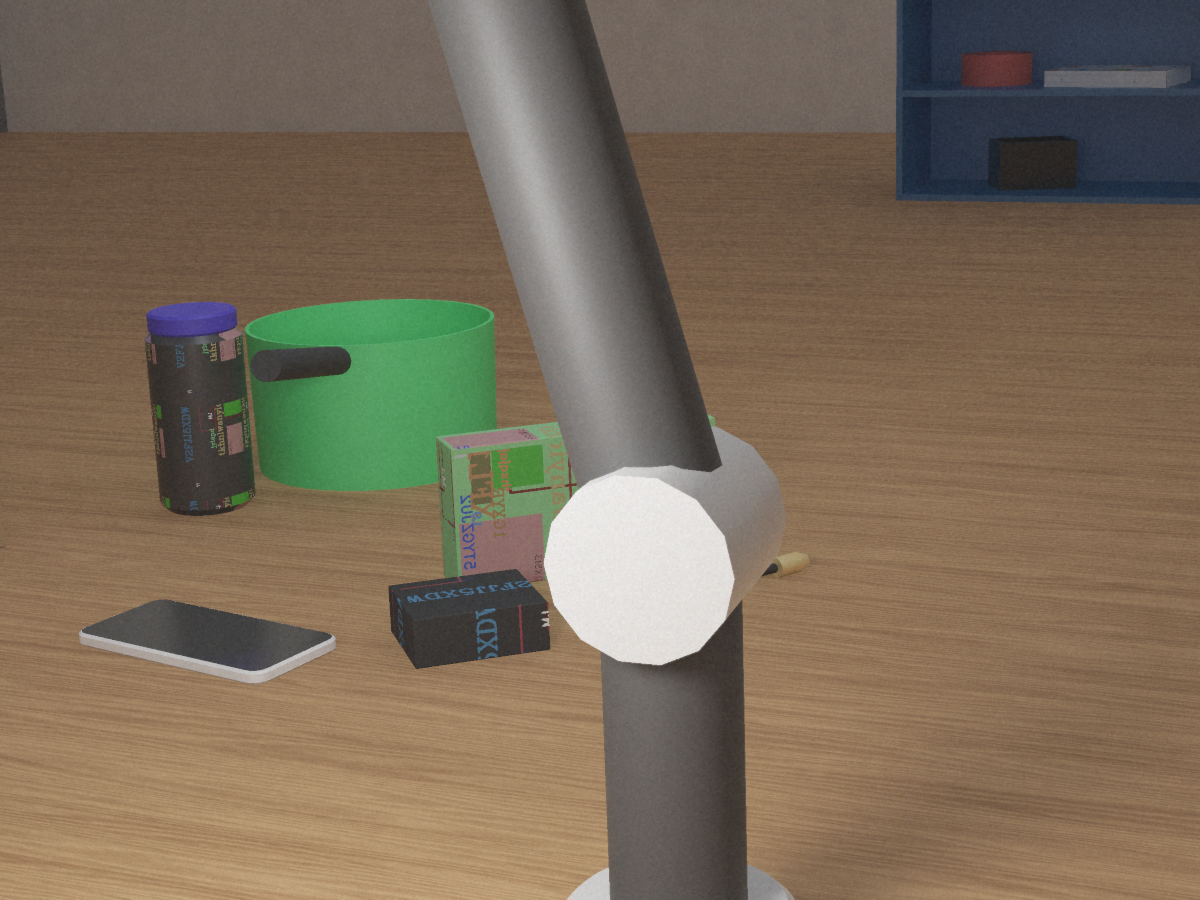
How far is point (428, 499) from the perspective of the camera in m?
1.462

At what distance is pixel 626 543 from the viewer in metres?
0.683

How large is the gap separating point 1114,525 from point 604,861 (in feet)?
1.968

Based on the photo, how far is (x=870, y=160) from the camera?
142.77 inches

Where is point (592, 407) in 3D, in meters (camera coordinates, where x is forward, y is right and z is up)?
(0.687, -0.003, 0.015)

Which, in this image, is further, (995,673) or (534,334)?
(995,673)

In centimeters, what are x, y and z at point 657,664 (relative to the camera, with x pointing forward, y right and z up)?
(69.1, 2.1, -7.7)

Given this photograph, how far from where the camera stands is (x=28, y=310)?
2.347 metres

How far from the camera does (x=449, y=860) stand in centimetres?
87.6

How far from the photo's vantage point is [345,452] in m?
1.485

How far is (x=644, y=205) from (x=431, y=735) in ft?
1.365

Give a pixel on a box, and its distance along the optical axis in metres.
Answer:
(468, 618), 1.116 metres

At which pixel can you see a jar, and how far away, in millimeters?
(199,408), 1415 millimeters

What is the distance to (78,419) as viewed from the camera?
1766 mm

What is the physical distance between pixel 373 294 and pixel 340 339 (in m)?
0.727

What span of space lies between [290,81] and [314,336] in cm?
317.0

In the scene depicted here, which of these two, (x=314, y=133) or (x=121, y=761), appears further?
(x=314, y=133)

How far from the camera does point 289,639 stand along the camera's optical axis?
1.146 meters

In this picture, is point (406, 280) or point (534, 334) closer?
point (534, 334)
